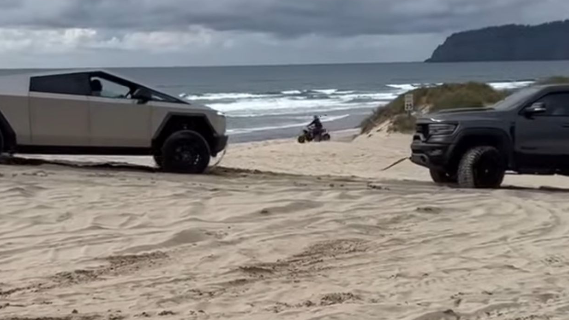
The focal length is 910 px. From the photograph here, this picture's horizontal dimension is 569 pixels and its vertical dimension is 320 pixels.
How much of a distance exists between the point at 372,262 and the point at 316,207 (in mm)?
2661

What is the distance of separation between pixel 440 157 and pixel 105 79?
5.31m

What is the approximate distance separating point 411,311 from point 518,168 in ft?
24.3

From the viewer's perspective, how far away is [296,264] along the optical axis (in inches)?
308

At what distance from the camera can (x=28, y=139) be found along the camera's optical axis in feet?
45.2

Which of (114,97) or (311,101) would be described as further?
(311,101)

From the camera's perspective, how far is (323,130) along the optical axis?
32246 mm

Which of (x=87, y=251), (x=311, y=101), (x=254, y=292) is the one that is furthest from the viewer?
(x=311, y=101)

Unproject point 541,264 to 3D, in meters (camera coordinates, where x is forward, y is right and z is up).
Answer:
(7.85, 2.25, -0.92)

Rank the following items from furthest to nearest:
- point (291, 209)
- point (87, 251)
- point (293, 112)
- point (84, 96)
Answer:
point (293, 112) → point (84, 96) → point (291, 209) → point (87, 251)

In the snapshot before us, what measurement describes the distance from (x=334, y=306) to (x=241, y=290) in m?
0.82

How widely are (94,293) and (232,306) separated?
3.50 feet

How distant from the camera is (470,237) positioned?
8.96 m

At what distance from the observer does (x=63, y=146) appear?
1386 centimetres

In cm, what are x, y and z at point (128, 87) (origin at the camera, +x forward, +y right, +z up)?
(1416, -242, 112)

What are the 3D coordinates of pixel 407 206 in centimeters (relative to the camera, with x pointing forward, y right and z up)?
(1061, 144, -55)

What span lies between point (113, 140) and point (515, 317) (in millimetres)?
8881

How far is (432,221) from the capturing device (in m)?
9.78

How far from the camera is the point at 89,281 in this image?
7.14 meters

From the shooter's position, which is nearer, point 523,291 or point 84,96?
point 523,291

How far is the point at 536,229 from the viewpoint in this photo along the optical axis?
9.48 m

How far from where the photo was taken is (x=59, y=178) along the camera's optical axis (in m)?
12.1

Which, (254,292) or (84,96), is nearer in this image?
(254,292)
